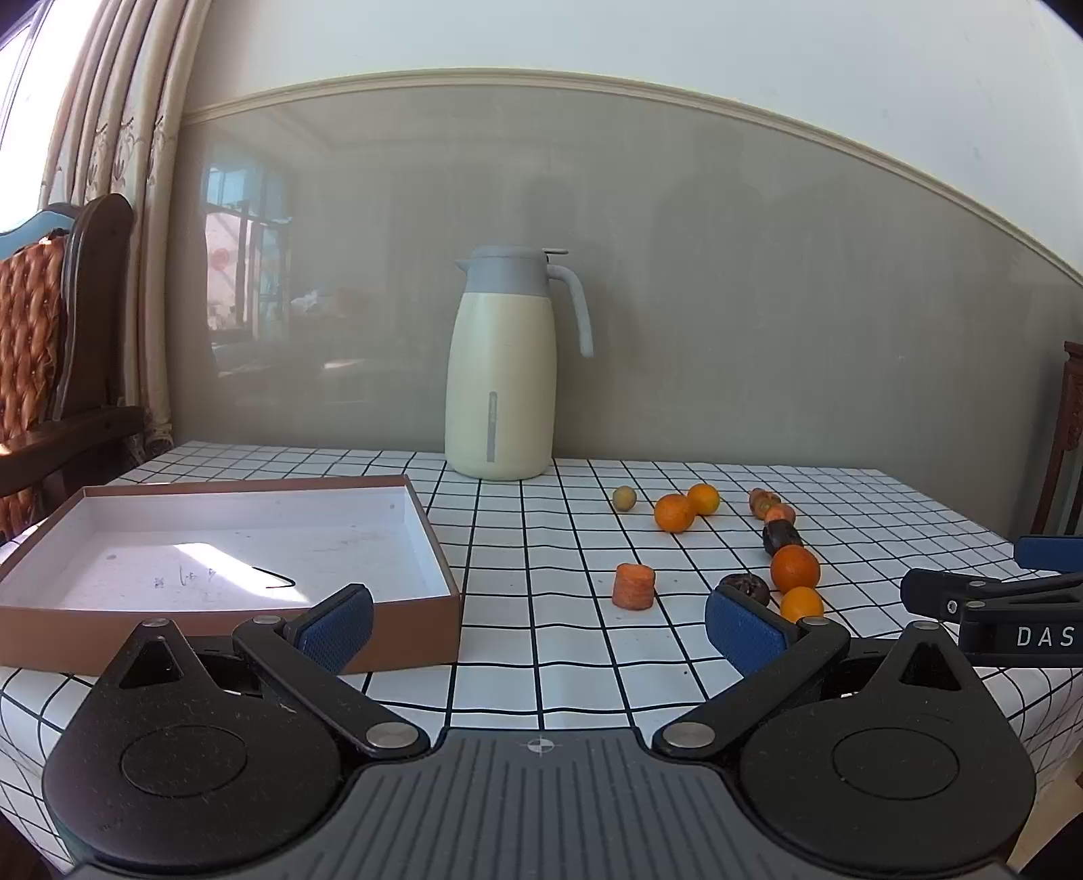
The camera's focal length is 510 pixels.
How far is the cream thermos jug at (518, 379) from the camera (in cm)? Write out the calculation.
True span ≈ 26.6 cm
Opposite edges: (510, 479), (529, 248)
Span in the image = √((529 − 510)² + (479 − 248)²) = 232 px
Depth = focal length × true span ÷ span in the image = 510 × 26.6 ÷ 232 = 58.5 cm
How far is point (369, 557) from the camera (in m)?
0.38
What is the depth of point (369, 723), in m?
0.06
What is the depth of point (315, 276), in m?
0.64
